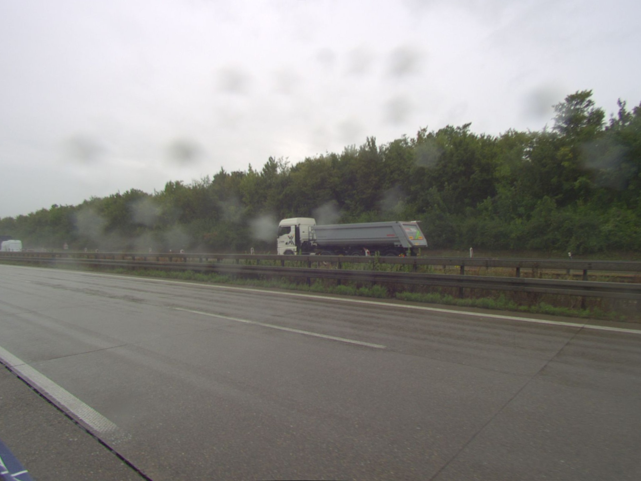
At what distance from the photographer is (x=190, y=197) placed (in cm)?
6618

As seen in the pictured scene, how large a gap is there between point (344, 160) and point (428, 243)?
93.5 feet

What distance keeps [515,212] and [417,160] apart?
10.7 metres

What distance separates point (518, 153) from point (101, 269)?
35.3 meters

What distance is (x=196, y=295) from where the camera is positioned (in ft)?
36.3

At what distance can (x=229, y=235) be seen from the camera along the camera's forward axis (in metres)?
53.7

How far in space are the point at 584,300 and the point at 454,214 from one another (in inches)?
1129

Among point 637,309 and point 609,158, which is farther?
point 609,158

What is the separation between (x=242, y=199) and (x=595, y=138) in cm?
4319

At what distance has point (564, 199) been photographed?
3417 cm

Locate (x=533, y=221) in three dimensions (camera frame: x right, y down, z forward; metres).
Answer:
(15.83, -1.37, 30.49)

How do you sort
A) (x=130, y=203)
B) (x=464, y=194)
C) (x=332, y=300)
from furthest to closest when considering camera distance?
(x=130, y=203) > (x=464, y=194) > (x=332, y=300)

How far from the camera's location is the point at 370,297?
412 inches

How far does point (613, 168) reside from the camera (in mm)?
29781

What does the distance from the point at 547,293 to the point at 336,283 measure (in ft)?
18.1

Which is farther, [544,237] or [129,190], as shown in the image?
[129,190]

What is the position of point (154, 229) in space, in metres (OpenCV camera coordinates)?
(-30.93, -2.00, 72.96)

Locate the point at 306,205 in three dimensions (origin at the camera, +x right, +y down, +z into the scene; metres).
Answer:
(-1.83, -4.35, 50.57)

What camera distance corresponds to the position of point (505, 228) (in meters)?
32.3

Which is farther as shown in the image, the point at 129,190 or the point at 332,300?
the point at 129,190

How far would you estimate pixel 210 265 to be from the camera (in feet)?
56.3

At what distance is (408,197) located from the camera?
41.9 meters

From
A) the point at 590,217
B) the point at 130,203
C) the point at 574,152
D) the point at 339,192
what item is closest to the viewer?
the point at 590,217
